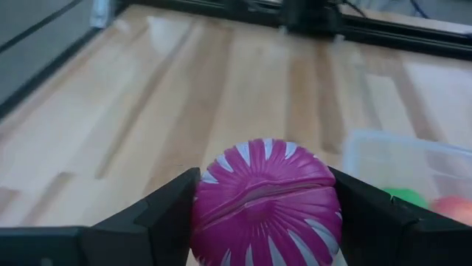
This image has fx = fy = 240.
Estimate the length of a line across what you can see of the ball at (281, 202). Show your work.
True size ≈ 4.8 cm
Endpoints: (194, 202), (338, 202)
Apparent size = 338 − 194 = 144 px
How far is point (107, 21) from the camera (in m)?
0.414
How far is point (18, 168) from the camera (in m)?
0.233
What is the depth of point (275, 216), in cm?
6.7
